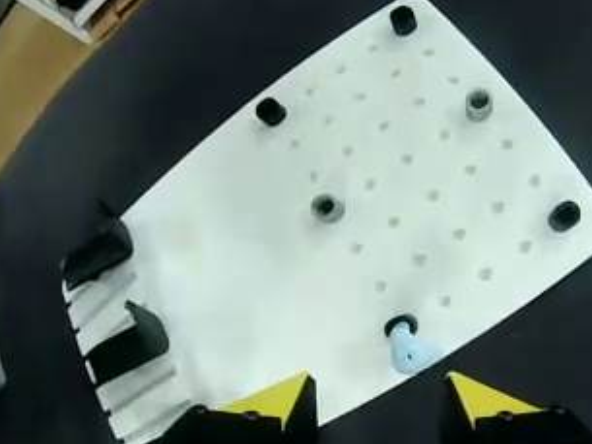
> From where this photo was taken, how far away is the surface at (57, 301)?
About 0.275 meters.
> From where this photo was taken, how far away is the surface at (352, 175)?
About 0.185 meters.
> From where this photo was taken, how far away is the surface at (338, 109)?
About 0.194 meters.
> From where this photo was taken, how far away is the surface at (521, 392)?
About 0.140 meters.
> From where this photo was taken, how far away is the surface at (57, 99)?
About 0.333 meters.
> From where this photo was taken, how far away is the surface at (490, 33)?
About 0.172 meters.
